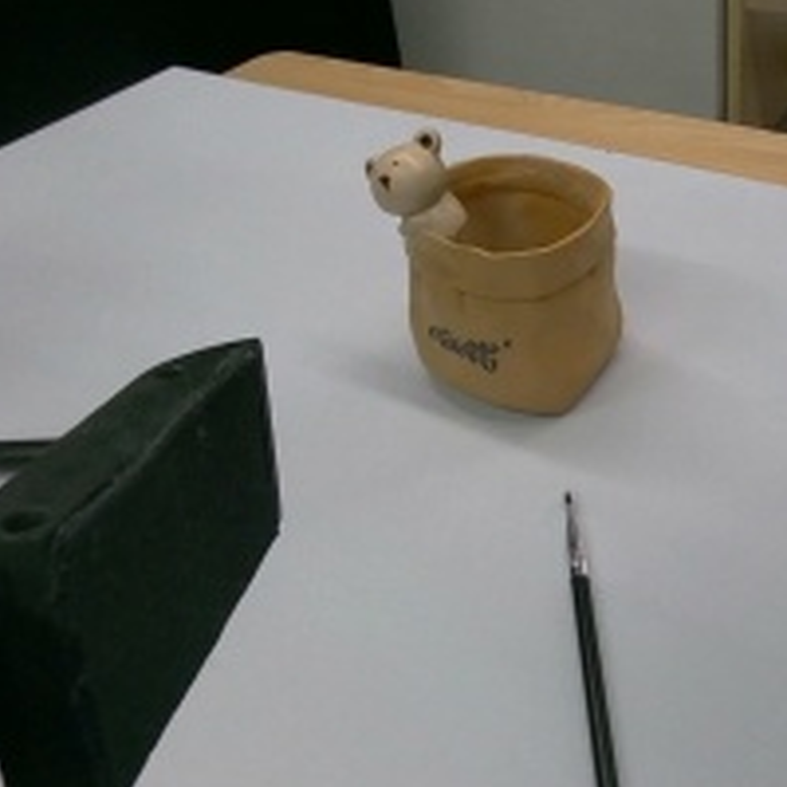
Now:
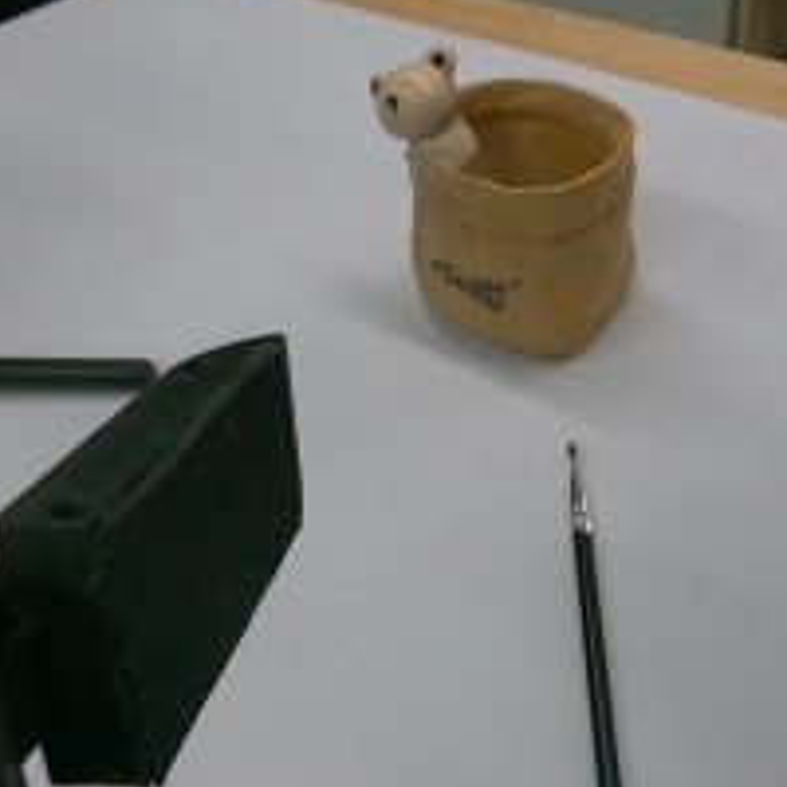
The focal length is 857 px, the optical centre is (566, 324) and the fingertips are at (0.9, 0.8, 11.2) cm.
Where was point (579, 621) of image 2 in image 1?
[578, 661]
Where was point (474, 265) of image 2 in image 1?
[467, 329]
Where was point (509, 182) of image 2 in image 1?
[495, 248]
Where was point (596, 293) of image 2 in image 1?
[584, 349]
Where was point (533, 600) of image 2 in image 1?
[533, 643]
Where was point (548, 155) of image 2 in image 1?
[533, 223]
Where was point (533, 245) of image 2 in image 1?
[520, 306]
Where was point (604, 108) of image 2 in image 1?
[582, 177]
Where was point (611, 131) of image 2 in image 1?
[590, 198]
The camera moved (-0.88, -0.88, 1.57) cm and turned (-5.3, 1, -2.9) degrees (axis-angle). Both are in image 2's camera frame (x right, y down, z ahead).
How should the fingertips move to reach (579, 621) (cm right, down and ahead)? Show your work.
Match in image 1: (578, 661)
Lens distortion: small
Corrected for the turn = (578, 661) rotated by (5.3, -1, 2.9) degrees = (548, 572)
Disparity in y = 572 - 621 = -49 px
Pixels from centre = 572 - 324 = 248 px
Depth = (focal length * move down - pixels from centre * move ahead) / disparity = (857 * (-0.88) - 248 * 1.57) / (-49) = (-754.16 - 389.36) / (-49) = -1143.52 / (-49) = 23.3 cm
Right of the camera = (x - centre x) * depth / focal length = (579 - 566) * 23.3 / 857 = 0.4 cm
Down from the camera = (y - centre y) * depth / focal length = (621 - 324) * 23.3 / 857 = 8.1 cm
From the fingertips = (right, down, depth) - fingertips = (0.4, 8.1, 23.3) - (0.9, 0.8, 11.2) = (-0.5, 7.3, 12.1) cm
Between the fingers? no
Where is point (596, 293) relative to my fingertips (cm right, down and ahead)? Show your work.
Match in image 1: (584, 349)
Lens distortion: small
Corrected for the turn = (584, 349) rotated by (5.3, -1, 2.9) degrees = (570, 270)
Disparity in x = 570 - 596 = -26 px
Pixels from centre = 570 - 566 = 4 px
Depth = (focal length * move right - pixels from centre * move ahead) / disparity = (857 * (-0.88) - 4 * 1.57) / (-26) = (-754.16 - 6.28) / (-26) = -760.44 / (-26) = 29.2 cm
Right of the camera = (x - centre x) * depth / focal length = (596 - 566) * 29.2 / 857 = 1.0 cm
Down from the camera = (y - centre y) * depth / focal length = (293 - 324) * 29.2 / 857 = -1.1 cm
From the fingertips = (right, down, depth) - fingertips = (1.0, -1.1, 29.2) - (0.9, 0.8, 11.2) = (0.1, -1.9, 18.0) cm
Between the fingers? no
